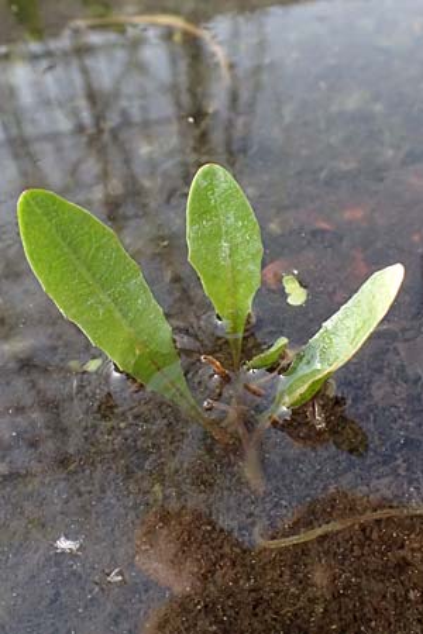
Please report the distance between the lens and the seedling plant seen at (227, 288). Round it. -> 29 cm
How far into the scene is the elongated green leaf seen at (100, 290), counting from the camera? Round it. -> 28 cm
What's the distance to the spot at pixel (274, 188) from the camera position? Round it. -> 36 cm
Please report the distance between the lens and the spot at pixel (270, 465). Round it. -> 29 cm
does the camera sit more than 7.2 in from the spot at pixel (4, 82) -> Yes
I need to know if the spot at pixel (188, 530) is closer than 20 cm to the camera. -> No
